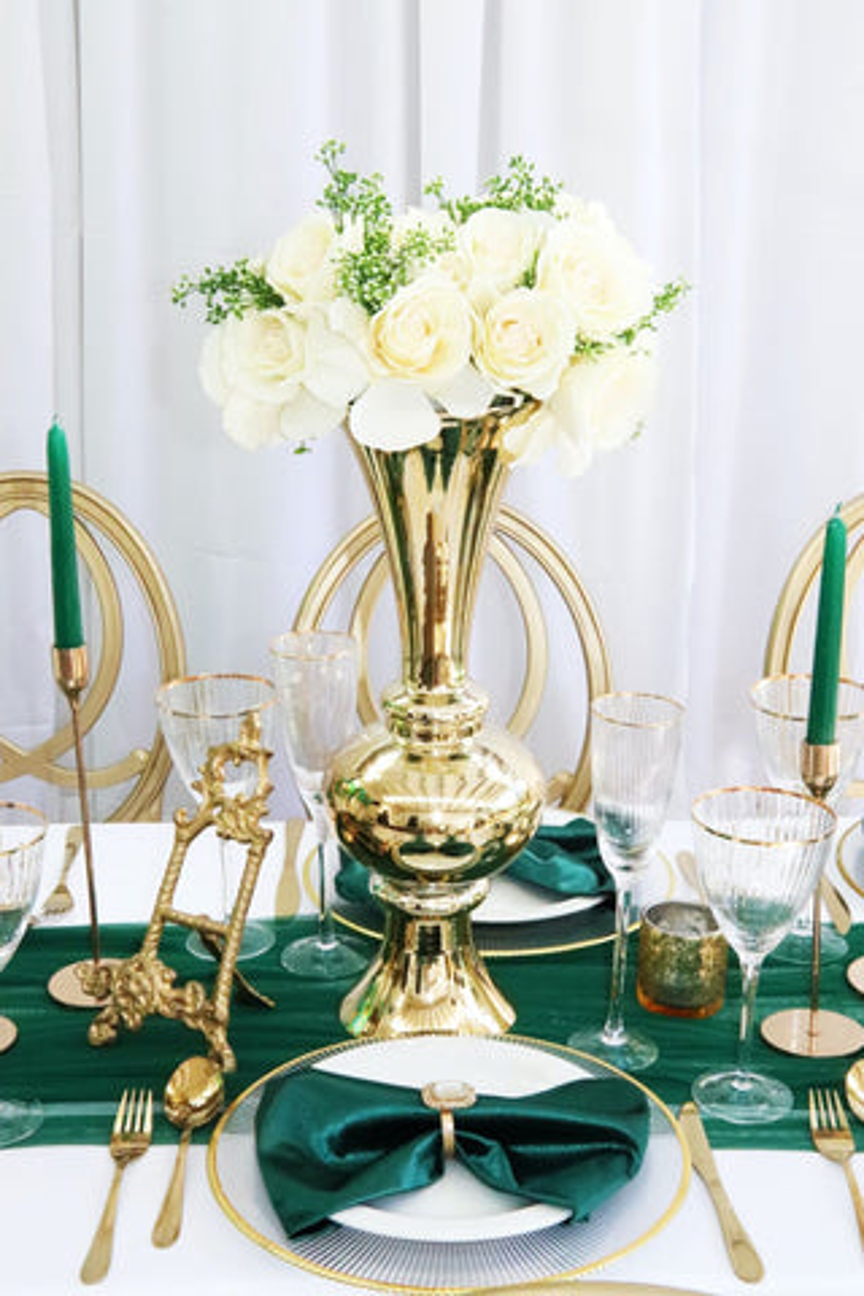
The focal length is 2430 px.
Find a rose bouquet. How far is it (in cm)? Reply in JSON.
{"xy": [436, 322], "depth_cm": 163.2}
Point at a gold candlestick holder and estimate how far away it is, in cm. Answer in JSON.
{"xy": [93, 967], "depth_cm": 181.6}
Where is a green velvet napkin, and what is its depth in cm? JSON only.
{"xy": [406, 1143], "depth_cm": 156.8}
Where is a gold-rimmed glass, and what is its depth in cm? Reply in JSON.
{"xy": [627, 835], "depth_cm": 177.0}
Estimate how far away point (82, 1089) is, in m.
1.71
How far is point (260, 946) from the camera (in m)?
1.92
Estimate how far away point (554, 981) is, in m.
1.86
